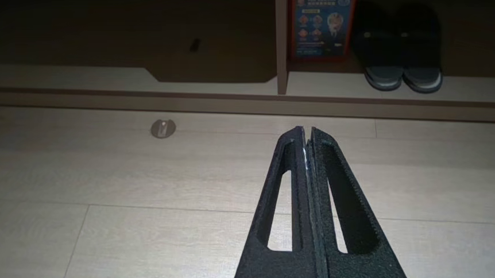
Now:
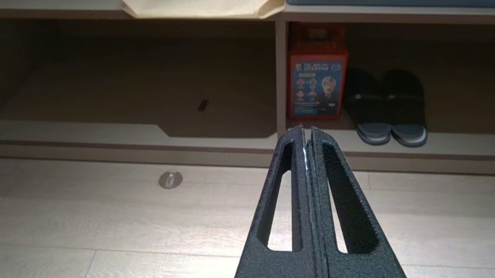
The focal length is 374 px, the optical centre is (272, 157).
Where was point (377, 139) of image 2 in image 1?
[387, 84]
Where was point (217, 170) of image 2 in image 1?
[213, 117]
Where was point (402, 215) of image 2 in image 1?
[409, 167]
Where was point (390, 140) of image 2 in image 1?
[401, 85]
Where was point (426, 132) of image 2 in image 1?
[441, 76]
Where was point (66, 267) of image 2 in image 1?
[59, 223]
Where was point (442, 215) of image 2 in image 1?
[452, 166]
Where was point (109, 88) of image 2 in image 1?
[90, 25]
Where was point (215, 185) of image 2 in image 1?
[211, 135]
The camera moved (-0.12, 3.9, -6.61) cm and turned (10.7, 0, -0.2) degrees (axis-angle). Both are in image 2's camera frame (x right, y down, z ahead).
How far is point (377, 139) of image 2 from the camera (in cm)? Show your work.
Match in image 1: (387, 84)
Lens distortion: small
With the camera's turn undone = (387, 84) rotated by (-10.7, 0, 0.2) degrees = (385, 155)
Shift in y = 155 - 139 = 16 px
Pixels from centre = 155 - 157 = -2 px
Depth = (focal length · move down - pixels from centre · move ahead) / shift = (374 · 3.9 - (-2) · (-6.61)) / 16 = (1458.6 - 13.22) / 16 = 1445.38 / 16 = 90.3 cm
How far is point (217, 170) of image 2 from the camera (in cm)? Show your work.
Match in image 1: (213, 117)
Lens distortion: small
With the camera's turn undone = (213, 117) rotated by (-10.7, 0, 0.2) degrees = (213, 187)
Shift in y = 187 - 170 = 17 px
Pixels from centre = 187 - 157 = 30 px
Depth = (focal length · move down - pixels from centre · move ahead) / shift = (374 · 3.9 - 30 · (-6.61)) / 17 = (1458.6 - (-198.3)) / 17 = 1656.9 / 17 = 97.5 cm
